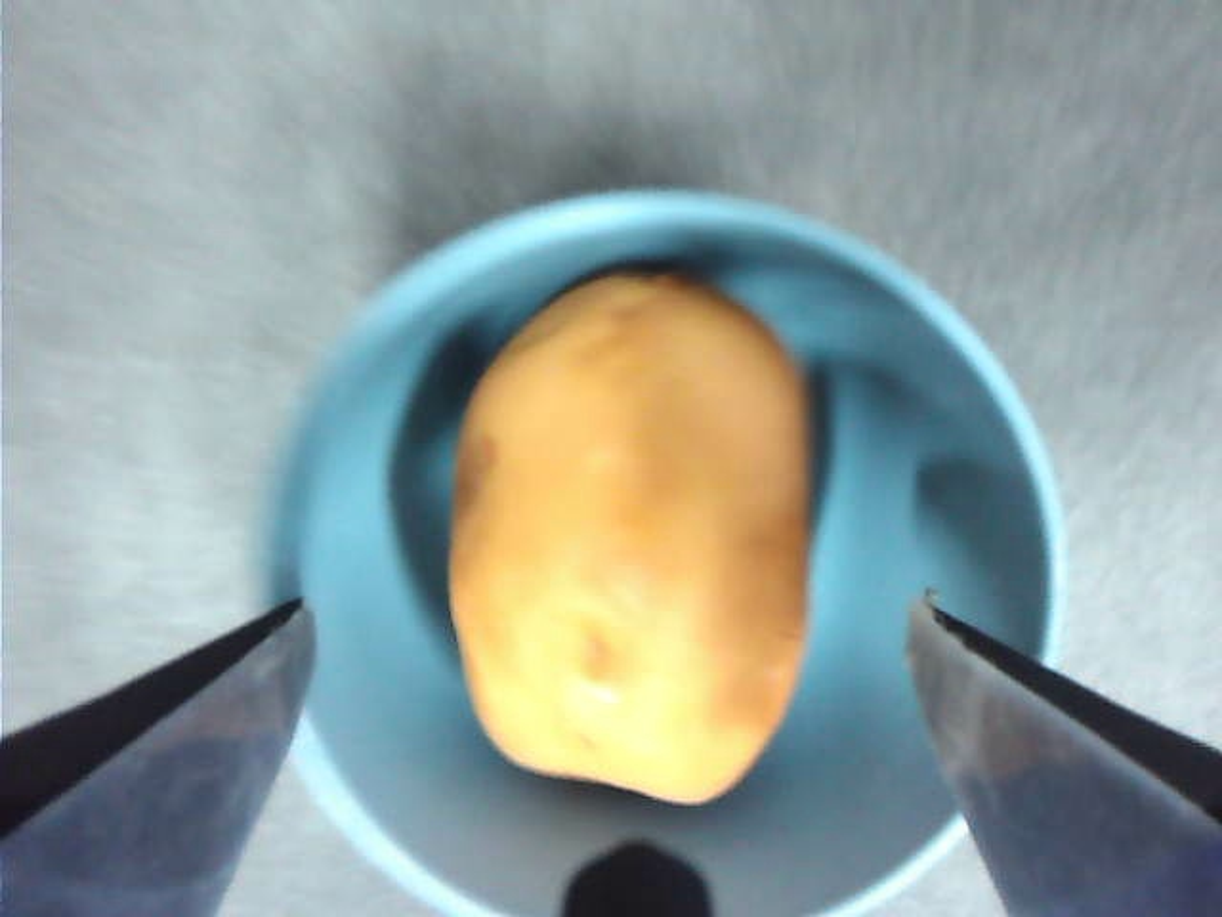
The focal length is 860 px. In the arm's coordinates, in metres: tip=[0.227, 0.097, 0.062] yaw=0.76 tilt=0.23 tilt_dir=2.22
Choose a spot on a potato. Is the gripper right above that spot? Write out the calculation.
Potato: pixel (631, 526)
Going straight down, the gripper lands at: (625, 616)
Gap right in the image: about 0.001 m
Gap up in the image: about 0.014 m
Image right, in the arm's axes = (cos(yaw), sin(yaw)) = (cos(0.76), sin(0.76)) = (0.725, 0.689)
Image up, in the arm's axes = (-sin(yaw), cos(yaw)) = (-0.689, 0.725)
Move = gap right * image right + gap up * image up = 0.001 * (0.725, 0.689) + 0.014 * (-0.689, 0.725) = (-0.009, 0.011) m
Target = tip + move = (0.227, 0.097) + (-0.009, 0.011) = (0.218, 0.108) m
Distance to move = sqrt((-0.009)^2 + 0.011^2) = 0.014 m
Lined up (within 0.02 m)? 0.014 < 0.02, so yes
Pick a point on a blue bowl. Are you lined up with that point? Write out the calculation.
Blue bowl: pixel (955, 497)
Going straight down, the gripper lands at: (625, 616)
Gap right in the image: about 0.058 m
Gap up in the image: about 0.016 m
Image right, in the arm's axes = (cos(yaw), sin(yaw)) = (cos(0.76), sin(0.76)) = (0.725, 0.689)
Image up, in the arm's axes = (-sin(yaw), cos(yaw)) = (-0.689, 0.725)
Move = gap right * image right + gap up * image up = 0.058 * (0.725, 0.689) + 0.016 * (-0.689, 0.725) = (0.031, 0.052) m
Target = tip + move = (0.227, 0.097) + (0.031, 0.052) = (0.258, 0.149) m
Distance to move = sqrt(0.031^2 + 0.052^2) = 0.061 m
Lined up (within 0.02 m)? 0.061 >= 0.02, so no
